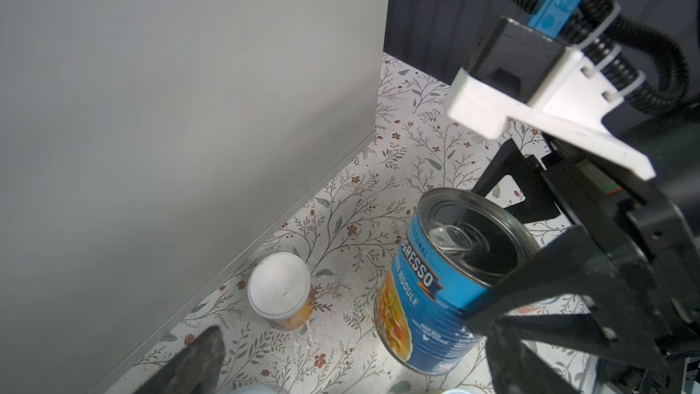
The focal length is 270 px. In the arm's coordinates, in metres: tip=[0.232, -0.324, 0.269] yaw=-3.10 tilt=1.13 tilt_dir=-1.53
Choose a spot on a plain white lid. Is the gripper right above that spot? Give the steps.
Plain white lid: pixel (280, 277)
Going straight down, the gripper lands at: (349, 387)
Error right in the picture ≈ -0.074 m
Error up in the picture ≈ 0.088 m
Picture right, in the arm's axes = (cos(yaw), sin(yaw)) = (cos(-3.10), sin(-3.10)) = (-0.999, -0.042)
Picture up, in the arm's axes = (-sin(yaw), cos(yaw)) = (0.042, -0.999)
Move = error right × picture right + error up × picture up = -0.074 × (-0.999, -0.042) + 0.088 × (0.042, -0.999) = (0.078, -0.085) m
Target = tip + move = (0.232, -0.324) + (0.078, -0.085) = (0.310, -0.409) m
Length of the move = √(0.078² + (-0.085)²) = 0.115 m
Lined up (within 0.02 m)? 0.115 ≥ 0.02, so no
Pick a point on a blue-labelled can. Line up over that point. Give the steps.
Blue-labelled can: pixel (464, 244)
Going straight down, the gripper lands at: (349, 387)
Error right in the picture ≈ 0.072 m
Error up in the picture ≈ 0.058 m
Picture right, in the arm's axes = (cos(yaw), sin(yaw)) = (cos(-3.10), sin(-3.10)) = (-0.999, -0.042)
Picture up, in the arm's axes = (-sin(yaw), cos(yaw)) = (0.042, -0.999)
Move = error right × picture right + error up × picture up = 0.072 × (-0.999, -0.042) + 0.058 × (0.042, -0.999) = (-0.069, -0.061) m
Target = tip + move = (0.232, -0.324) + (-0.069, -0.061) = (0.163, -0.385) m
Length of the move = √((-0.069)² + (-0.061)²) = 0.092 m
Lined up already (within 0.02 m)? 0.092 ≥ 0.02, so no
